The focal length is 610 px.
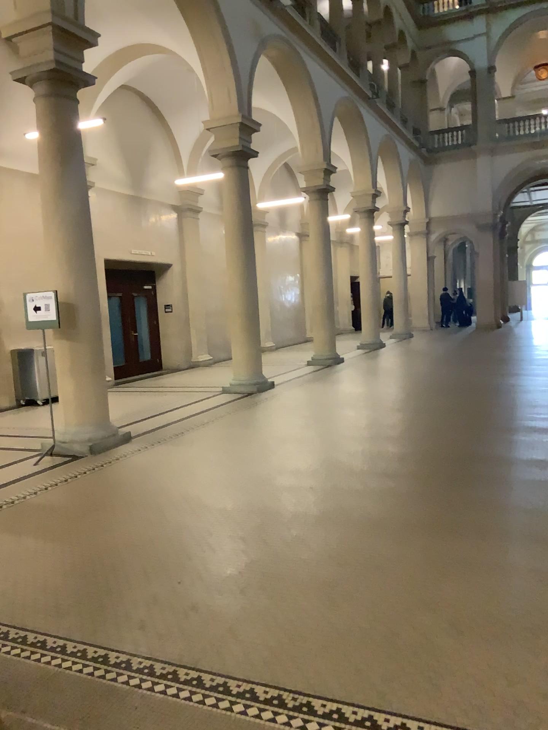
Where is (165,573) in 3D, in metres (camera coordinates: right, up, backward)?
(-0.62, -1.26, -3.52)

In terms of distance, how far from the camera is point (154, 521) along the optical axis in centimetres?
435

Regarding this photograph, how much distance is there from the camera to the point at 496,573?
328 cm

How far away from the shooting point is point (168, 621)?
2979 millimetres

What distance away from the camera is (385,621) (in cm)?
287

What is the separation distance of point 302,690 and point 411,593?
940 millimetres

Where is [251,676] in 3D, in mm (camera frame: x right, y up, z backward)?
(-90, -1322, -2510)

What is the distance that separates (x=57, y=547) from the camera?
13.1 feet

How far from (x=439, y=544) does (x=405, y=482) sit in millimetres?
1190

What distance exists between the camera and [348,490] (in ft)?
15.6

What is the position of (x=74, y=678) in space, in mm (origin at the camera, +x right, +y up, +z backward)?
(-843, -1368, -2574)

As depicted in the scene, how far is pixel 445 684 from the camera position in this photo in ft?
7.85

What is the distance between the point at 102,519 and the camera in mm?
4469

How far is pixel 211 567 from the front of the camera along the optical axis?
356 centimetres
